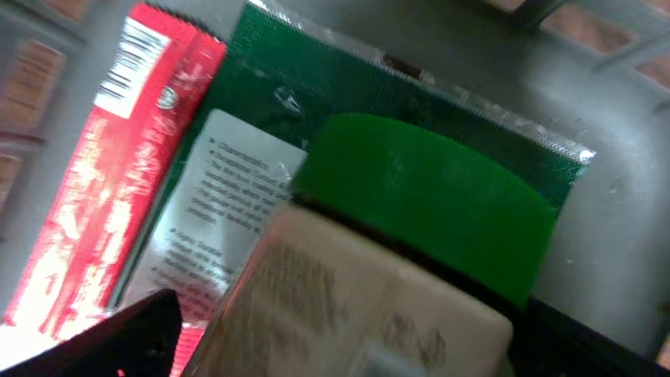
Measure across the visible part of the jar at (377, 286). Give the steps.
True size ≈ 5.6 cm
Endpoints: (267, 230), (504, 352)
Size in pixels = √((504 − 267)² + (352 − 230)²) = 267 px
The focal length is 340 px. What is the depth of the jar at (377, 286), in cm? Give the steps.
Depth = focal length × true size / size in pixels = 340 × 5.6 / 267 = 7.1 cm
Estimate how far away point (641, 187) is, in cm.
13.1
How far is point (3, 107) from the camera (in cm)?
9.6
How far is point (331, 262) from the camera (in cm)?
6.7
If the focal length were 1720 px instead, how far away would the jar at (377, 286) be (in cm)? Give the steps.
Depth = focal length × true size / size in pixels = 1720 × 5.6 / 267 = 36.1 cm
